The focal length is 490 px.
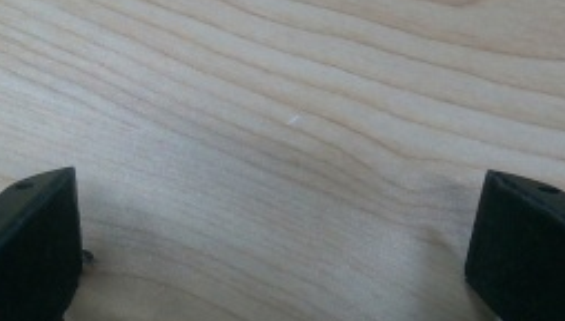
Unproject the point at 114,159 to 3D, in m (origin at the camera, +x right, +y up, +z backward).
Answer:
(-0.040, 0.000, -0.111)

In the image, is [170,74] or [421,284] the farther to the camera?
[170,74]

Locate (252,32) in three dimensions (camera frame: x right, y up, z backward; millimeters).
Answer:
(-9, 35, -133)

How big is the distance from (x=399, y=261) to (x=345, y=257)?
11 mm

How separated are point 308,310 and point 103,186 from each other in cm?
5.3

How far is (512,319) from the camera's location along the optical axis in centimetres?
8.3

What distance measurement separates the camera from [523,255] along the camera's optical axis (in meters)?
0.080

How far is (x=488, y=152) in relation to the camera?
0.397 ft

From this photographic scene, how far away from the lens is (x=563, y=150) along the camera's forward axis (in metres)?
0.124

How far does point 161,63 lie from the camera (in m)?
0.126

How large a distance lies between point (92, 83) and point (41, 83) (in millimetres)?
13

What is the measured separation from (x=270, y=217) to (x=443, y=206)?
1.54 inches

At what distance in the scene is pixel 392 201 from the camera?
0.112 meters

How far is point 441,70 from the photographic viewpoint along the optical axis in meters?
0.132

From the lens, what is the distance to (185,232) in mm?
104

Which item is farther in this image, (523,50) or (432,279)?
(523,50)

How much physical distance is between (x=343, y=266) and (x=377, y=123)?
38mm

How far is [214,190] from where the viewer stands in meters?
0.110

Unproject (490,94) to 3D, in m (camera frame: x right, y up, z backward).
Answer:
(0.052, 0.016, -0.130)

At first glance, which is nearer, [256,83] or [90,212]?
[90,212]

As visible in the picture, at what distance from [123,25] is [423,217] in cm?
9.3
